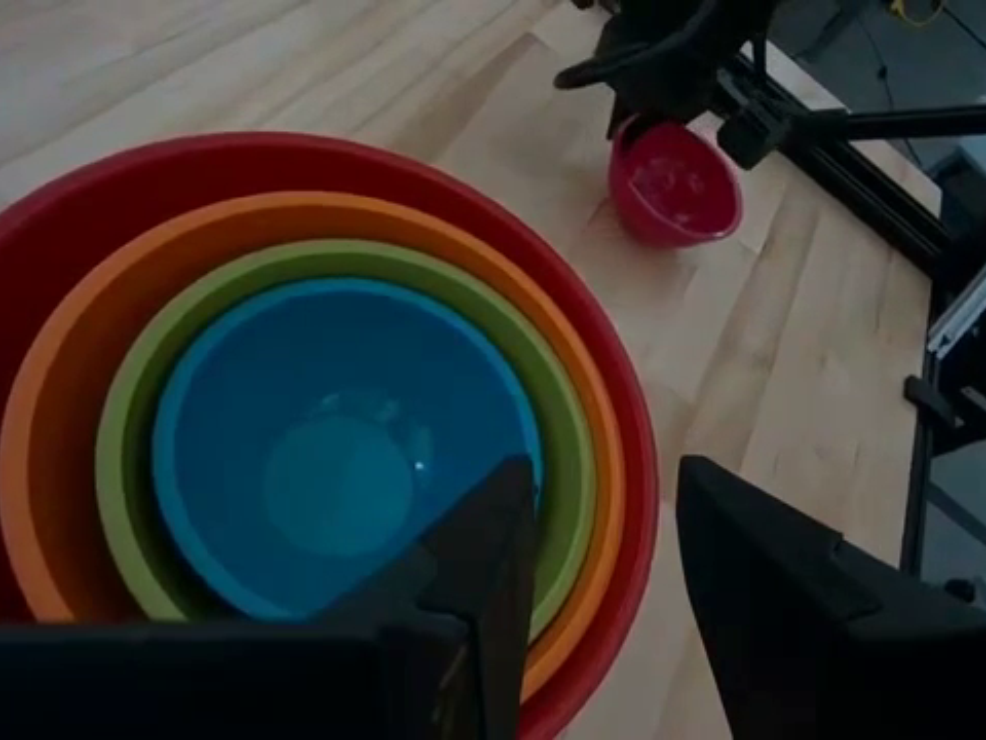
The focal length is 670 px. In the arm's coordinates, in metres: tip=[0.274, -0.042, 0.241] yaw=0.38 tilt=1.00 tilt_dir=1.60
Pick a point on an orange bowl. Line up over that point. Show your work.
Orange bowl: pixel (62, 562)
Going straight down, the gripper lands at: (317, 681)
Offset right in the image ≈ -0.097 m
Offset up in the image ≈ 0.016 m
Image right, in the arm's axes = (cos(yaw), sin(yaw)) = (cos(0.38), sin(0.38)) = (0.929, 0.371)
Image up, in the arm's axes = (-sin(yaw), cos(yaw)) = (-0.371, 0.929)
Move = offset right × image right + offset up × image up = -0.097 × (0.929, 0.371) + 0.016 × (-0.371, 0.929) = (-0.096, -0.021) m
New position = tip + move = (0.274, -0.042) + (-0.096, -0.021) = (0.178, -0.063) m
Distance to move = √((-0.096)² + (-0.021)²) = 0.098 m
Lined up before the move (within 0.02 m)? 0.098 ≥ 0.02, so no
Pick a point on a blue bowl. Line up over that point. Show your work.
Blue bowl: pixel (344, 412)
Going straight down, the gripper lands at: (317, 681)
Offset right in the image ≈ -0.016 m (as if seen from straight overhead; perspective puts the point's pixel right of the landing spot)
Offset up in the image ≈ 0.115 m
Image right, in the arm's axes = (cos(yaw), sin(yaw)) = (cos(0.38), sin(0.38)) = (0.929, 0.371)
Image up, in the arm's axes = (-sin(yaw), cos(yaw)) = (-0.371, 0.929)
Move = offset right × image right + offset up × image up = -0.016 × (0.929, 0.371) + 0.115 × (-0.371, 0.929) = (-0.058, 0.101) m
New position = tip + move = (0.274, -0.042) + (-0.058, 0.101) = (0.216, 0.059) m
Distance to move = √((-0.058)² + 0.101²) = 0.116 m
Lined up before the move (within 0.02 m)? 0.116 ≥ 0.02, so no
